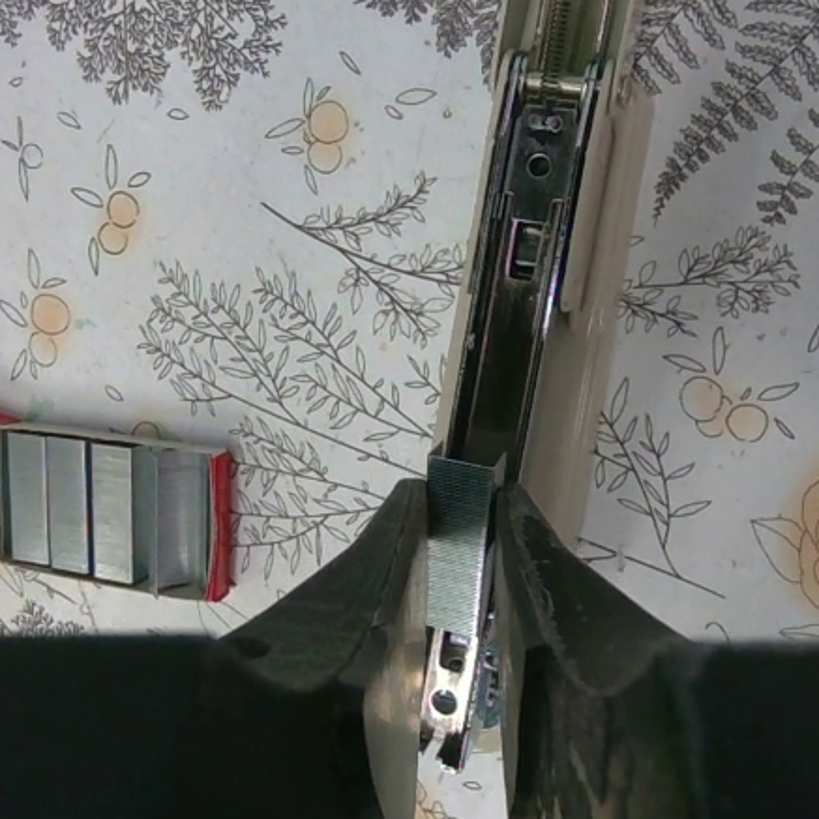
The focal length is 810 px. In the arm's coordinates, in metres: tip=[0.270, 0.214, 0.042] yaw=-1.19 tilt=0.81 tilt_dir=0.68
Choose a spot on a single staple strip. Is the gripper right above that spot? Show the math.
Single staple strip: pixel (461, 563)
Where the gripper would land: (462, 502)
Gap right in the picture ≈ -0.001 m
Gap up in the picture ≈ -0.013 m
Picture right, in the arm's axes = (cos(yaw), sin(yaw)) = (cos(-1.19), sin(-1.19)) = (0.372, -0.928)
Picture up, in the arm's axes = (-sin(yaw), cos(yaw)) = (0.928, 0.372)
Move = gap right * picture right + gap up * picture up = -0.001 * (0.372, -0.928) + (-0.013) * (0.928, 0.372) = (-0.012, -0.004) m
Goal = tip + move = (0.270, 0.214) + (-0.012, -0.004) = (0.258, 0.210) m
Distance to move = sqrt((-0.012)^2 + (-0.004)^2) = 0.013 m
Lined up (within 0.02 m)? 0.013 < 0.02, so yes
